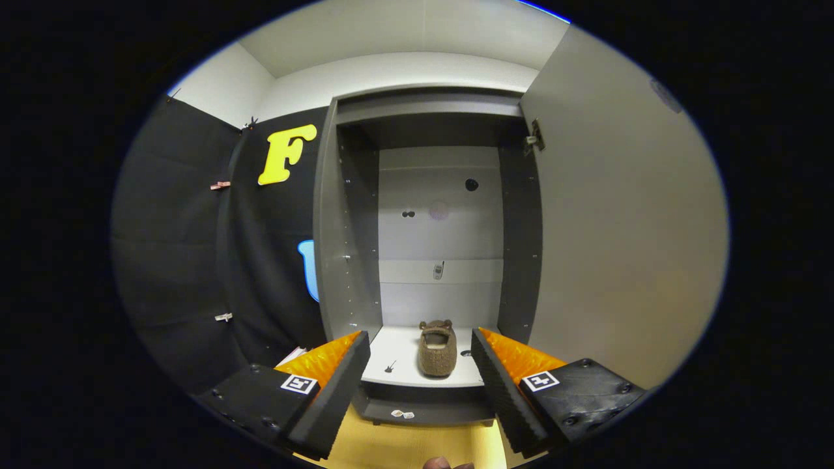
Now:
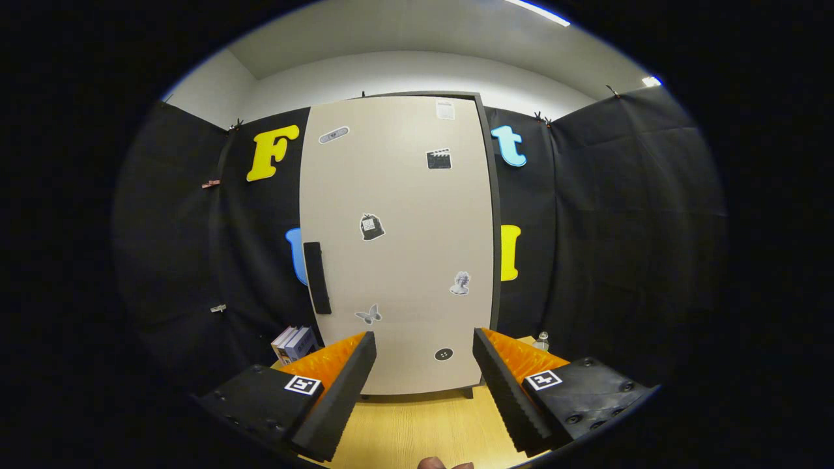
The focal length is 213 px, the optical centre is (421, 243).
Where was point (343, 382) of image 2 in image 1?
on the gripper
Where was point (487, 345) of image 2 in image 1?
on the gripper
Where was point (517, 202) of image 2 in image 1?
hidden
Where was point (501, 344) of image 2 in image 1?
on the gripper
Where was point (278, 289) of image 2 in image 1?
[288, 305]
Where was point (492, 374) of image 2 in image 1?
on the gripper
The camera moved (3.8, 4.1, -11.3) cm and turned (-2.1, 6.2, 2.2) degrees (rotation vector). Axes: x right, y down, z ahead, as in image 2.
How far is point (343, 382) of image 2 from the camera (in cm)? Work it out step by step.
In image 1: it moves with the camera, so can't triangulate
Depth ≈ 7.5 cm
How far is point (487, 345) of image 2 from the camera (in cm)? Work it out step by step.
In image 1: it moves with the camera, so can't triangulate
Depth ≈ 11.5 cm
